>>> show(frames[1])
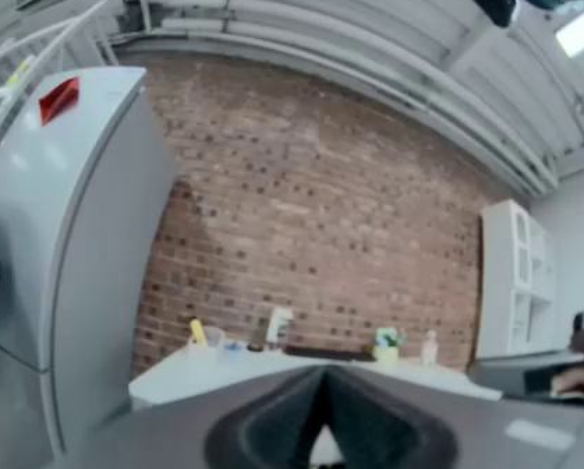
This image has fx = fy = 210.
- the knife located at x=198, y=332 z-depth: 61 cm
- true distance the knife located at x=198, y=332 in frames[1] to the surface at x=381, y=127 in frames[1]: 161 cm
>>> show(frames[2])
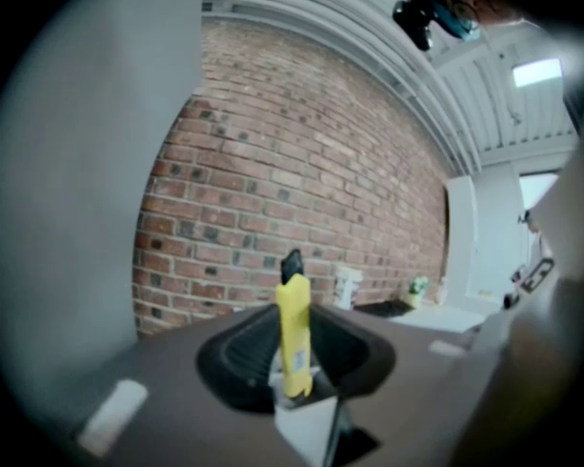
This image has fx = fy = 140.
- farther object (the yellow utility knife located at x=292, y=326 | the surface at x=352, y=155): The surface at x=352, y=155
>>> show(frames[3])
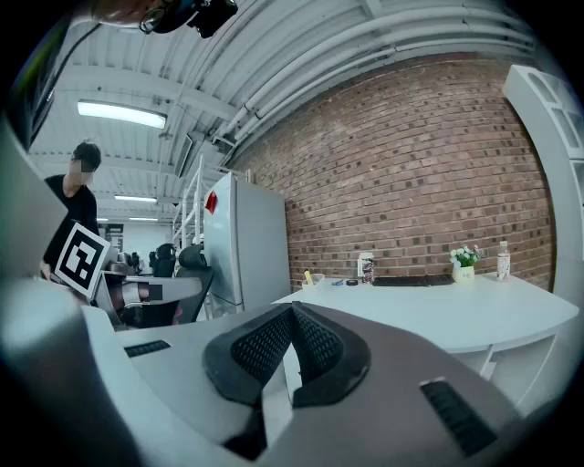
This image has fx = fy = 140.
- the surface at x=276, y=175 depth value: 139 cm
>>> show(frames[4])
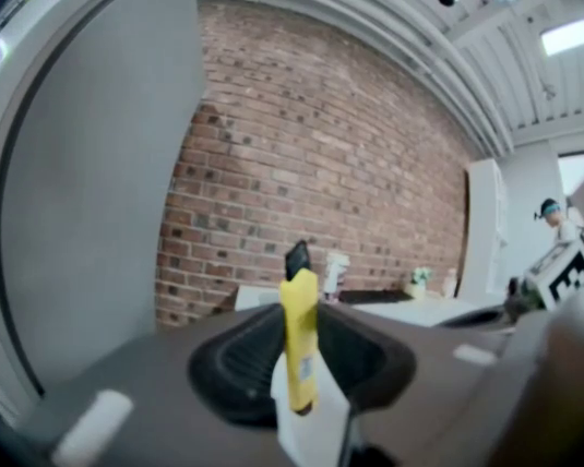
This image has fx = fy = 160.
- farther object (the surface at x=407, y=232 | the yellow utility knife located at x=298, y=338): The surface at x=407, y=232
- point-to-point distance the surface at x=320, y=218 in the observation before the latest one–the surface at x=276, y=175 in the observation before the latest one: 71 cm
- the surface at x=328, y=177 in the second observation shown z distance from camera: 54 cm
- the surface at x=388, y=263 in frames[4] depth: 82 cm
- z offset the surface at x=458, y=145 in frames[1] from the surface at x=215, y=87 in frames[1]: 30 cm
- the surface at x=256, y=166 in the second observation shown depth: 44 cm
